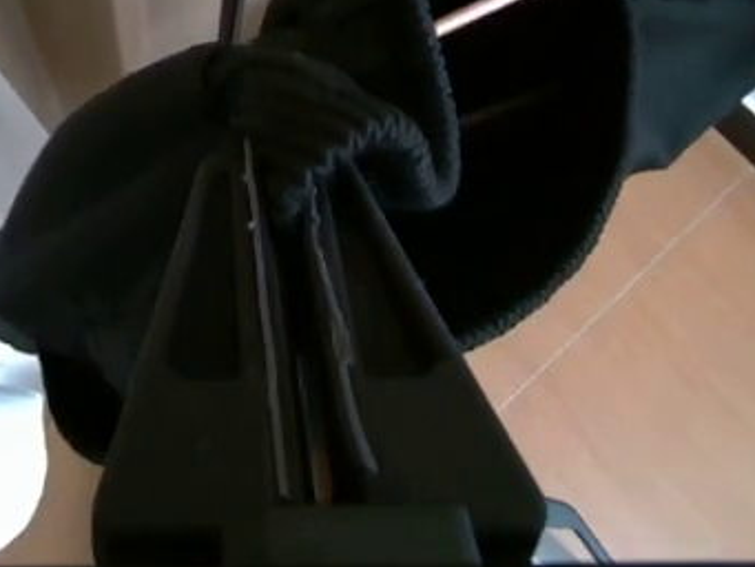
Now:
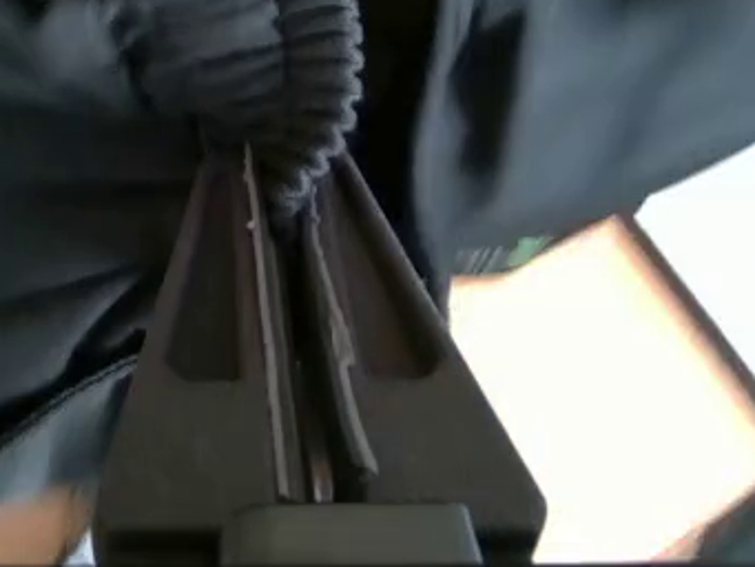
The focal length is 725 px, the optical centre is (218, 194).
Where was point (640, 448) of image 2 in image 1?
out of view
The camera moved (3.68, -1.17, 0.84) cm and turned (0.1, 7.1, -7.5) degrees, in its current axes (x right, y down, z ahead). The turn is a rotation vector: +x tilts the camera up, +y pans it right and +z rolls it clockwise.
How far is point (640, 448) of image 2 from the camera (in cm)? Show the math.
Same point in image 1: out of view, so can't triangulate
Depth ≈ 140.8 cm
